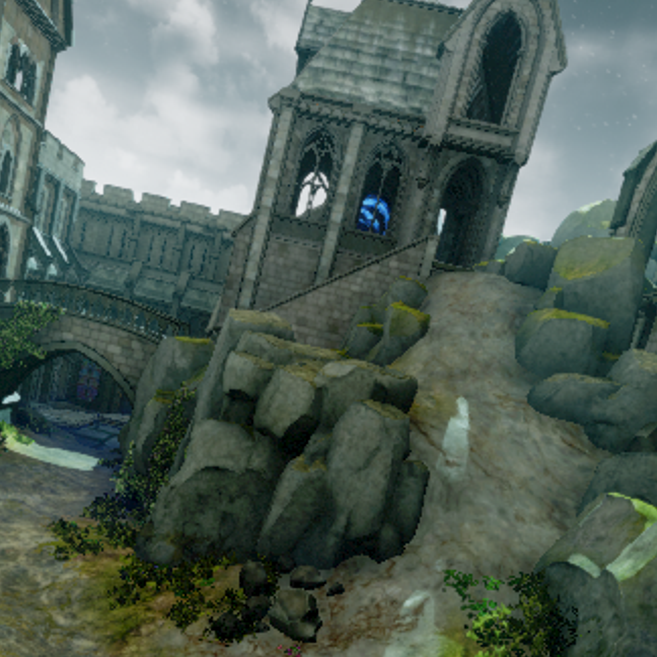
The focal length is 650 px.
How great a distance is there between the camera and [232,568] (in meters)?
16.6

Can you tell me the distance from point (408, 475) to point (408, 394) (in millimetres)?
2716

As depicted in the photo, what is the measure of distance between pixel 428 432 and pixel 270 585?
651 centimetres

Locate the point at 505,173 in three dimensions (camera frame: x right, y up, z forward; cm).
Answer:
(776, 668, 3219)

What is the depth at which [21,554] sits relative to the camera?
1689cm

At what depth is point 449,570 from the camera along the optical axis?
15012 millimetres

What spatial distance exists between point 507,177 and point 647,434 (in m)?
15.4

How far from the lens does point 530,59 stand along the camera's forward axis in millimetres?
31969

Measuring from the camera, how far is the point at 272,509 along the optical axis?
1646 centimetres

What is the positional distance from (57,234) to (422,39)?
25.1 m

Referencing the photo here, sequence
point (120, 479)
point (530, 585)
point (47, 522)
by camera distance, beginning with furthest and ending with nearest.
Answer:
1. point (120, 479)
2. point (47, 522)
3. point (530, 585)

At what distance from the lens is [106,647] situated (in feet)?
44.0

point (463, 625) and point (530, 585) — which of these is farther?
point (530, 585)

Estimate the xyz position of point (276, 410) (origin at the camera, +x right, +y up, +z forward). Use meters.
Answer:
(-1.52, -2.41, 18.42)

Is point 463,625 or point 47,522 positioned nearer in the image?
point 463,625

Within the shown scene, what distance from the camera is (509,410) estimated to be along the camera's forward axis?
69.9 ft

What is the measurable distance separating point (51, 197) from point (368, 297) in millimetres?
23458

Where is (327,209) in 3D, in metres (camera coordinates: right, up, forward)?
(-0.24, 5.39, 32.40)

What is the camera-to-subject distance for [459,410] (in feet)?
68.5

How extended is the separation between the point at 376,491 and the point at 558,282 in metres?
13.9

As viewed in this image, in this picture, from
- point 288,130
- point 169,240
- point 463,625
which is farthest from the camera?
point 169,240

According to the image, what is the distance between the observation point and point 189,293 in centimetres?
4660
